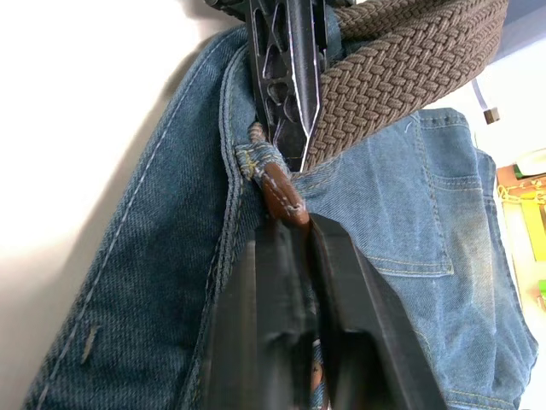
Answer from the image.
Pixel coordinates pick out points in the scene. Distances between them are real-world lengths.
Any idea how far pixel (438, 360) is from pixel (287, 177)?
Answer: ~20.6 cm
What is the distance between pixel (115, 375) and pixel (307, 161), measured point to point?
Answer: ~9.0 cm
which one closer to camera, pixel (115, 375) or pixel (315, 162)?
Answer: pixel (115, 375)
